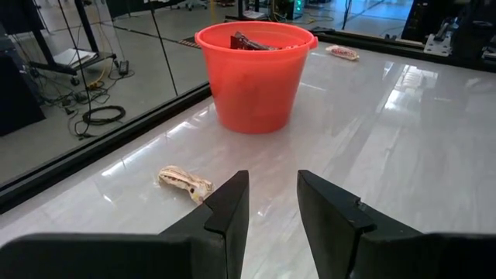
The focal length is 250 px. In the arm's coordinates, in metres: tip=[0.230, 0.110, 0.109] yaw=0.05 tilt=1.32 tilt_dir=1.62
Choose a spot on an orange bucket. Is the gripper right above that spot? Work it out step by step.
Orange bucket: at (256, 73)
Spot straight below the gripper: below the image
Gap right in the image ≈ -0.003 m
Gap up in the image ≈ 0.210 m
Image right, in the arm's axes = (cos(yaw), sin(yaw)) = (cos(0.05), sin(0.05)) = (0.999, 0.050)
Image up, in the arm's axes = (-sin(yaw), cos(yaw)) = (-0.050, 0.999)
Move = gap right × image right + gap up × image up = -0.003 × (0.999, 0.050) + 0.210 × (-0.050, 0.999) = (-0.013, 0.210) m
New position = tip + move = (0.230, 0.110) + (-0.013, 0.210) = (0.217, 0.320) m
Distance to move = √((-0.013)² + 0.210²) = 0.210 m
Lined up (within 0.02 m)? 0.210 ≥ 0.02, so no
